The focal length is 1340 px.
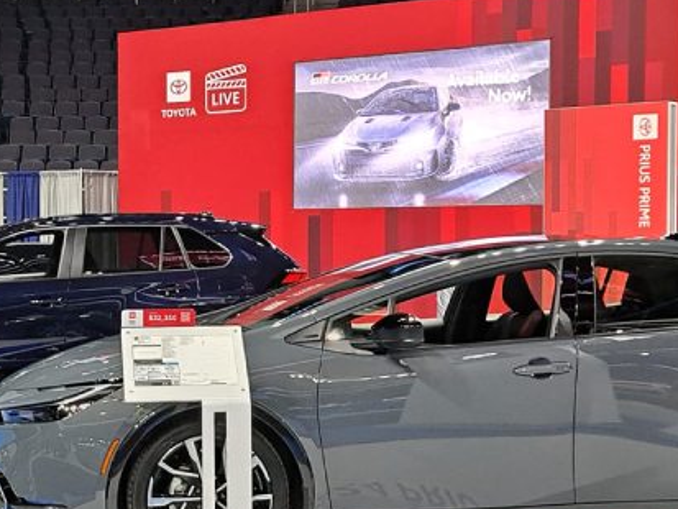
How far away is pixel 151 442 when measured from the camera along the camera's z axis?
487cm

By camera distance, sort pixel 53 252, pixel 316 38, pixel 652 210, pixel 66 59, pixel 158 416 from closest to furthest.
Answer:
pixel 158 416 < pixel 53 252 < pixel 652 210 < pixel 316 38 < pixel 66 59

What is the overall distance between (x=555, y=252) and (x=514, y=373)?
1.86 ft

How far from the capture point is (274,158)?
48.8 ft

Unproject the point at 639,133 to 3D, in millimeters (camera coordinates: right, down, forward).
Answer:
(2645, -1068, 12297)

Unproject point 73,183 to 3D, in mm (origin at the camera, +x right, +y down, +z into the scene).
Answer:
(-4006, -1078, 19939)

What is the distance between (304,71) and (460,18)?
1.88 m

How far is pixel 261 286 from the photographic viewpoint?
30.7 feet

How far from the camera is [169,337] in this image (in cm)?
457

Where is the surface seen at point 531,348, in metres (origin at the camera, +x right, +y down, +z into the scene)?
(0.72, 0.36, 5.20)

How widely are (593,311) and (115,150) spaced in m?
18.2

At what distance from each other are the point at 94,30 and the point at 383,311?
23.0 meters

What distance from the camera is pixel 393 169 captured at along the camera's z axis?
14.0 meters

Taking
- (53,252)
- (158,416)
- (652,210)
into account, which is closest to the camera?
(158,416)

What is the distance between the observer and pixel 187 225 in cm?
938

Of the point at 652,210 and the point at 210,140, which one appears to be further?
the point at 210,140

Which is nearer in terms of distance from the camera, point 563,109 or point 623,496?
point 623,496

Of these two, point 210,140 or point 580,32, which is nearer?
point 580,32

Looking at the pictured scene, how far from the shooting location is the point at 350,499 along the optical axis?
5.00 meters

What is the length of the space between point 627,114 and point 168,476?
328 inches

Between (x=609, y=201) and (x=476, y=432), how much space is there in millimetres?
7678

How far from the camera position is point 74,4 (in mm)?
28503

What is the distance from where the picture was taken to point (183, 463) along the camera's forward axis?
16.2 ft
